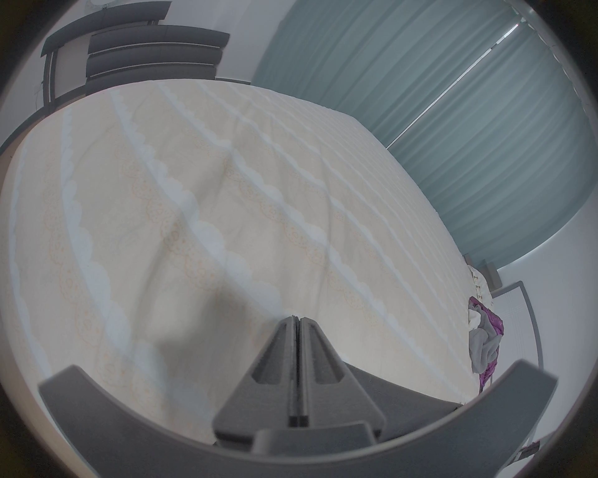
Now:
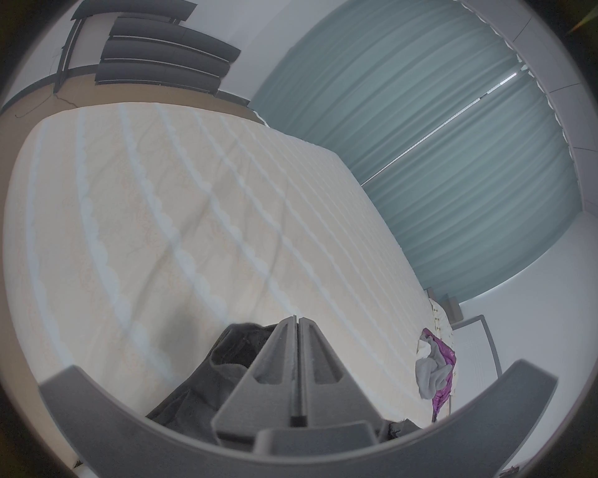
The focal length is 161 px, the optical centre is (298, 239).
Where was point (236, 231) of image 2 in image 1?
[274, 191]
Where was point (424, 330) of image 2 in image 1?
[471, 298]
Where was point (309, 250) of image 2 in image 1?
[362, 213]
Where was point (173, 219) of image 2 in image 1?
[184, 182]
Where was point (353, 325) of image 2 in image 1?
[419, 298]
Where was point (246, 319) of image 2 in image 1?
[309, 309]
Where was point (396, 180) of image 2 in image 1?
[422, 139]
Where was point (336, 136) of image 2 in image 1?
[350, 101]
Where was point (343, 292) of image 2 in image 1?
[404, 261]
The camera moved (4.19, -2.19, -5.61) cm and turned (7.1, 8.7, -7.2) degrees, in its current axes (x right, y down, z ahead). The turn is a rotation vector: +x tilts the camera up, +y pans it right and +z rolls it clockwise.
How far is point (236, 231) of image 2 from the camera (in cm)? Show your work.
Match in image 1: (274, 191)
Lens distortion: small
With the camera's turn undone = (274, 191) rotated by (-7.1, -8.7, 7.2) degrees = (254, 207)
Disparity in y = 207 - 231 = -24 px
Pixels from centre = 207 - 239 = -32 px
Depth = (focal length * move down - pixels from centre * move ahead) / disparity = (161 * (-2.19) - (-32) * (-5.61)) / (-24) = (-352.59 - 179.52) / (-24) = -532.11 / (-24) = 22.2 cm
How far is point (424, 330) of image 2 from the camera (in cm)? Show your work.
Match in image 1: (471, 298)
Lens distortion: too large to triangulate
Depth by eye ~ 59.8 cm
